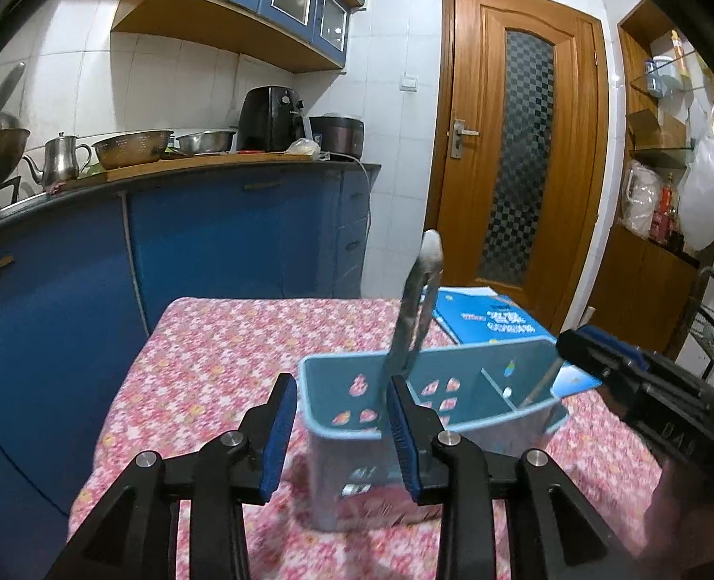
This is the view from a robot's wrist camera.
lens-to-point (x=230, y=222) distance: 61.7 centimetres
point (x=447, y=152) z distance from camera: 118.1 centimetres
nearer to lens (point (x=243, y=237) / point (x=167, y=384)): point (x=167, y=384)
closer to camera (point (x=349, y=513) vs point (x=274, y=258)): point (x=349, y=513)
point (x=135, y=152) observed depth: 47.3 centimetres
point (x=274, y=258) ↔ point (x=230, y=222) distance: 22.1 centimetres
